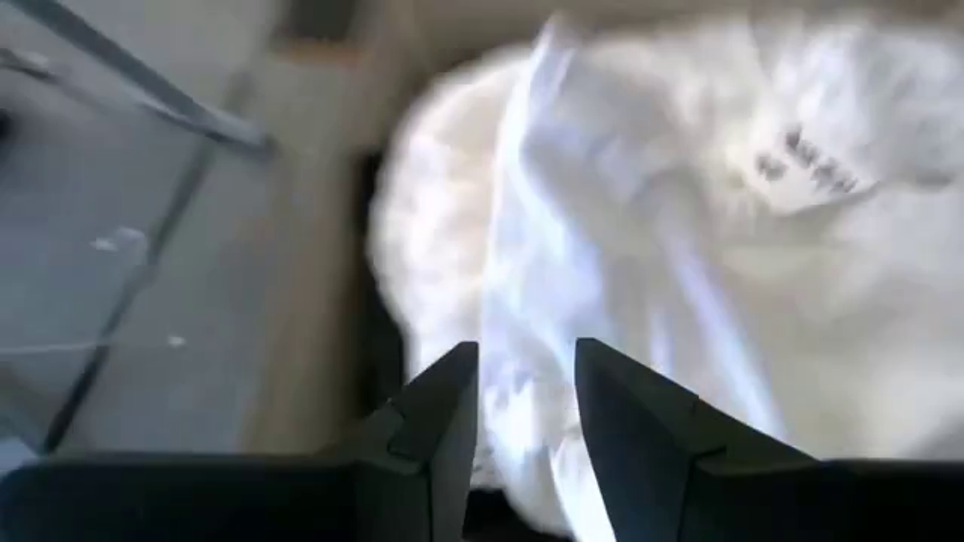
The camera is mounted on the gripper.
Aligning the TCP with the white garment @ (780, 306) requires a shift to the right.
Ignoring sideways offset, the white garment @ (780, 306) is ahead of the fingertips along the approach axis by 63 millimetres.
